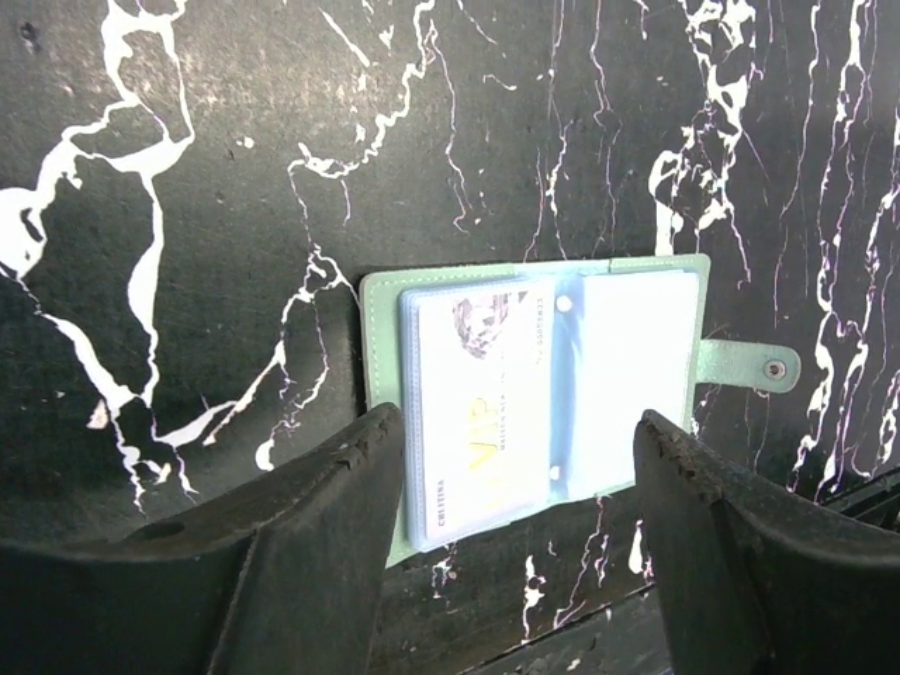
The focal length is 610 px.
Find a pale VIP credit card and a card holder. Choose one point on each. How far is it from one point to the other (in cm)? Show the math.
Pale VIP credit card: pixel (485, 326), depth ≈ 20.8 cm
Card holder: pixel (522, 355), depth ≈ 22.1 cm
Difference in the image plane ≈ 1.6 cm
Depth difference = 22.1 - 20.8 = 1.3 cm
Straight-line distance = sqrt(difference in the image plane^2 + depth difference^2) = sqrt(1.6^2 + 1.3^2) = 2.1 cm
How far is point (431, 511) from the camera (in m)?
0.21
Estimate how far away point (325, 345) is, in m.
0.19
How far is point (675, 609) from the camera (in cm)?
10.7
